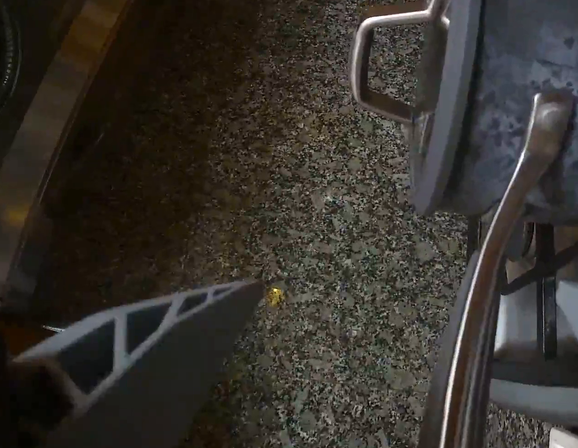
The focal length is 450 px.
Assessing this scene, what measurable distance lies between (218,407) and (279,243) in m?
0.219

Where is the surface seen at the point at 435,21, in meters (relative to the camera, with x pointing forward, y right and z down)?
(0.194, 0.067, -0.096)

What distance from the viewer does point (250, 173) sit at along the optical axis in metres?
0.678

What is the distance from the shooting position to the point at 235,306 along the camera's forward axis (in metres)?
0.109

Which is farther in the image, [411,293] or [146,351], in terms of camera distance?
[411,293]

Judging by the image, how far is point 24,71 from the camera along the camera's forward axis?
637 millimetres

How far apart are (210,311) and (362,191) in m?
0.563

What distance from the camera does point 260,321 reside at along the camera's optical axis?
0.611 m

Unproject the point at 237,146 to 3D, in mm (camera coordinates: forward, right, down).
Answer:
(694, -82, -114)

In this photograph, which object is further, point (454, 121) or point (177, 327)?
point (454, 121)

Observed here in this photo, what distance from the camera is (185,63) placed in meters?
0.753

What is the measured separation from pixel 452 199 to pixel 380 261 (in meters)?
0.433

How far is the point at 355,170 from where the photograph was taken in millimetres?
660

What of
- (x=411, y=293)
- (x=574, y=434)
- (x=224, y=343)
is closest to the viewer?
(x=224, y=343)

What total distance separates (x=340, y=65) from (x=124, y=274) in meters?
0.454

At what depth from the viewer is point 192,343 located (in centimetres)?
9.5

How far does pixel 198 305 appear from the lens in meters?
0.100

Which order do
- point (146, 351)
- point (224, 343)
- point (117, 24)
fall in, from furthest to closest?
point (117, 24) → point (224, 343) → point (146, 351)

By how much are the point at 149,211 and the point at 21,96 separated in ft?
0.796

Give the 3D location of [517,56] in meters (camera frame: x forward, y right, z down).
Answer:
(0.148, 0.084, -0.063)

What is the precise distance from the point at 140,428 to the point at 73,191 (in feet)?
2.221

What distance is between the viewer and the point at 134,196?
687mm
